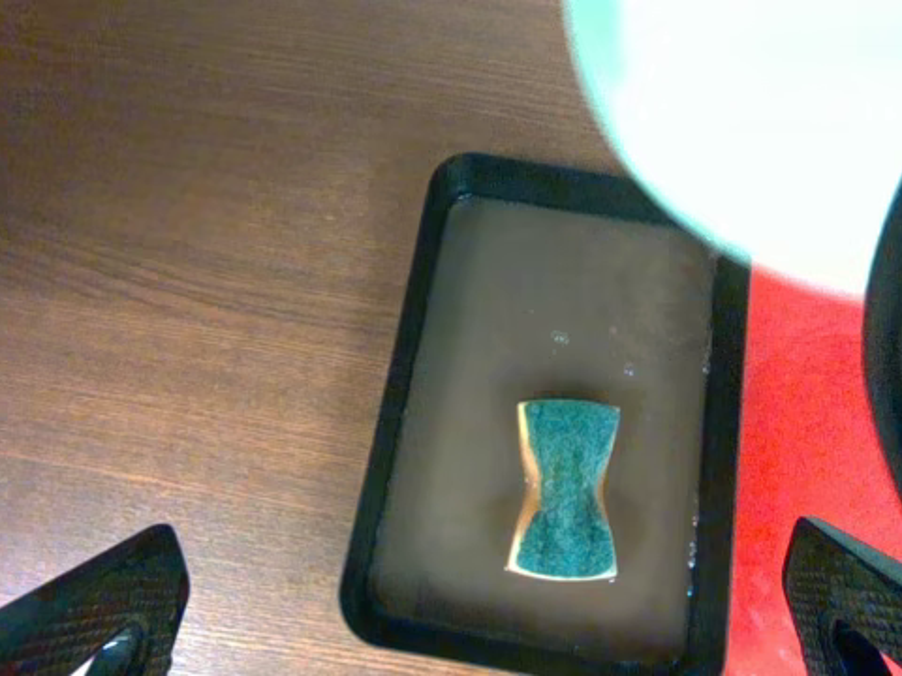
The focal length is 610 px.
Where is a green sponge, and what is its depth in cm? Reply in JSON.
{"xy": [566, 491], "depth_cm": 31.4}
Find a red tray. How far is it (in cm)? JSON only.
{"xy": [810, 432], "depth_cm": 35.6}
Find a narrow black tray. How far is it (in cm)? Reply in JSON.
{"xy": [395, 393], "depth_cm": 34.6}
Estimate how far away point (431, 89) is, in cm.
42.5
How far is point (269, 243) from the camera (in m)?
0.391
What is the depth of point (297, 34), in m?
0.438
